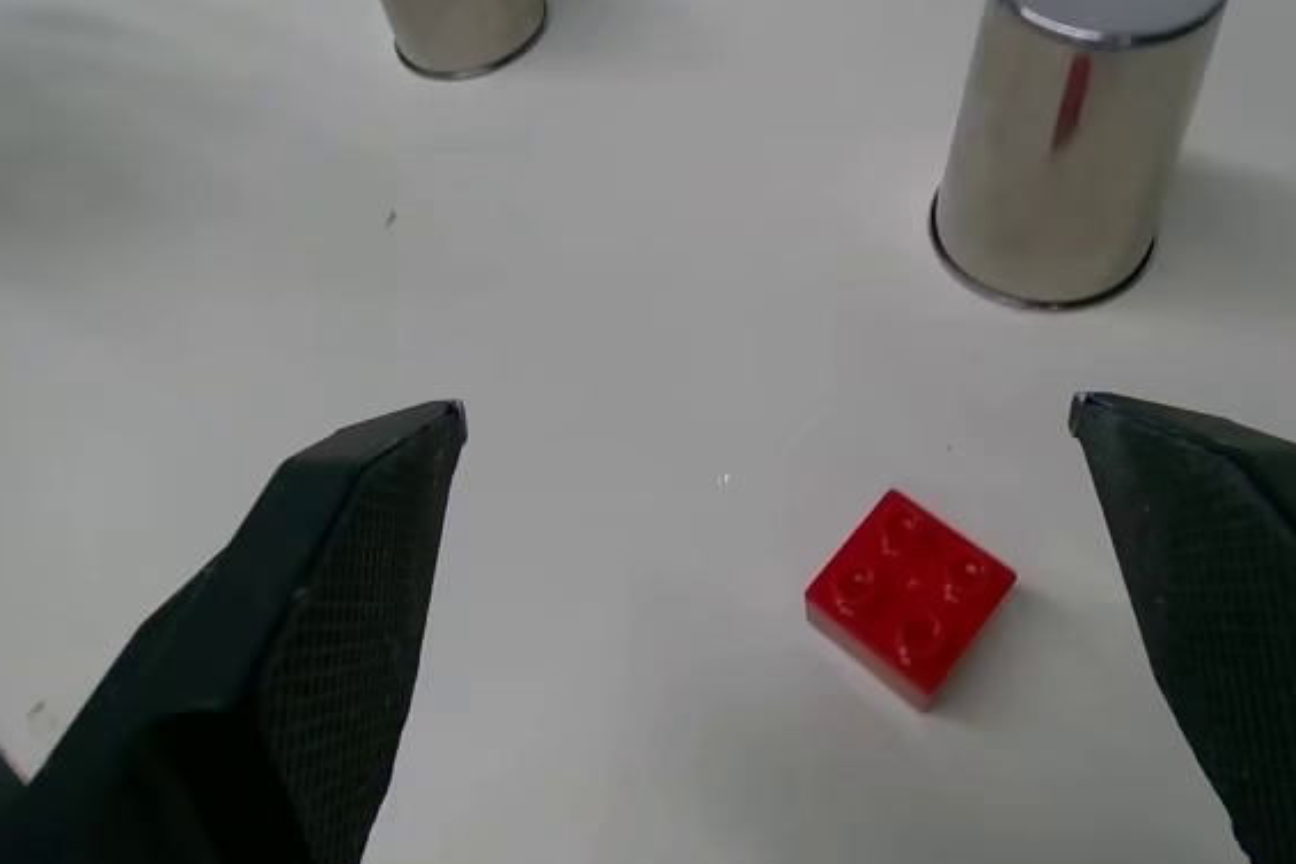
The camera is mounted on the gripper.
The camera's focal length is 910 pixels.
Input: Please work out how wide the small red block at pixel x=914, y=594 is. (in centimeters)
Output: Roughly 3.1 centimeters
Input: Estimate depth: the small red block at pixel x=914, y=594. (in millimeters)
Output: Roughly 176 millimeters
